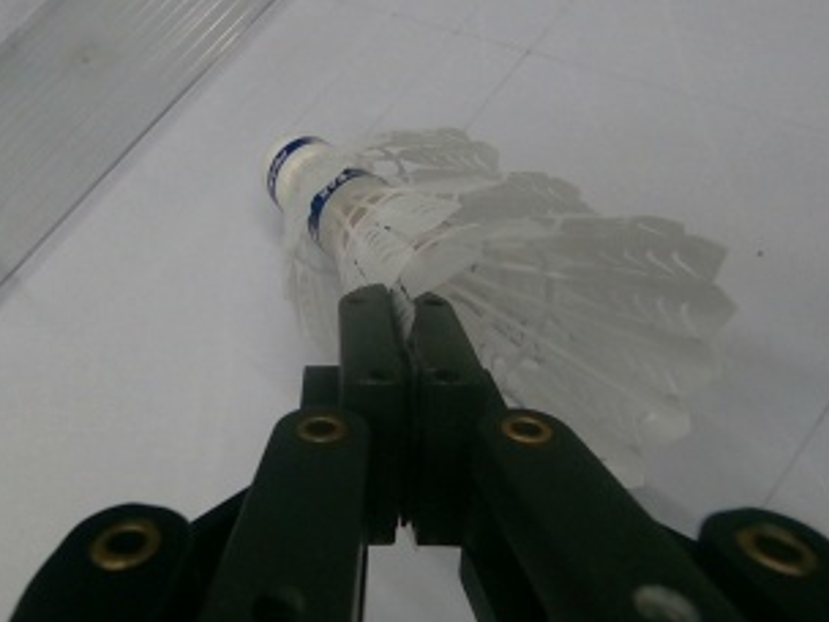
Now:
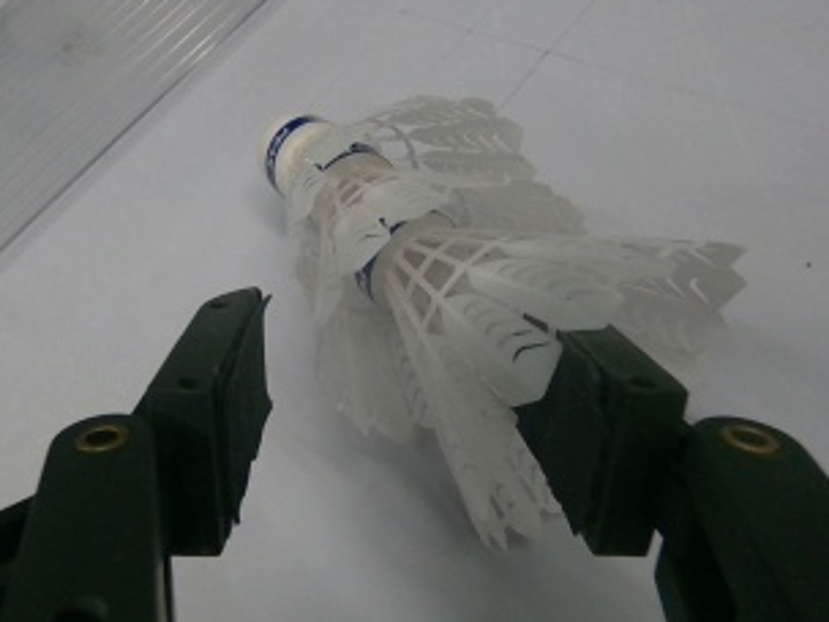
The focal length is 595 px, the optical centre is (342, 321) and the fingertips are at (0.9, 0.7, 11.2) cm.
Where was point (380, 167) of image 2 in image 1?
[377, 187]
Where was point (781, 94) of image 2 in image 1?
[750, 88]
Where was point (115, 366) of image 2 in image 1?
[135, 359]
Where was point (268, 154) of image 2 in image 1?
[269, 174]
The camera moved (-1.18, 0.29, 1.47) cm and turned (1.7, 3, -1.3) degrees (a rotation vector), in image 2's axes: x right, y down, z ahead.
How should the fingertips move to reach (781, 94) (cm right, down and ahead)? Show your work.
In image 1: (750, 88)
Lens distortion: small
Without the rotation = (750, 88) rotated by (-1.7, -3, 1.3) degrees = (706, 124)
Disparity in x = 706 - 781 = -75 px
Pixels from centre = 706 - 342 = 364 px
Depth = (focal length * move right - pixels from centre * move ahead) / disparity = (595 * (-1.18) - 364 * 1.47) / (-75) = (-702.1 - 535.08) / (-75) = -1237.18 / (-75) = 16.5 cm
Right of the camera ≈ 12.3 cm
Down from the camera ≈ -6.4 cm
From the fingertips = (right, down, depth) - fingertips = (12.3, -6.4, 16.5) - (0.9, 0.7, 11.2) = (11.4, -7.1, 5.3) cm
Would closing now pinch that exact spot? no
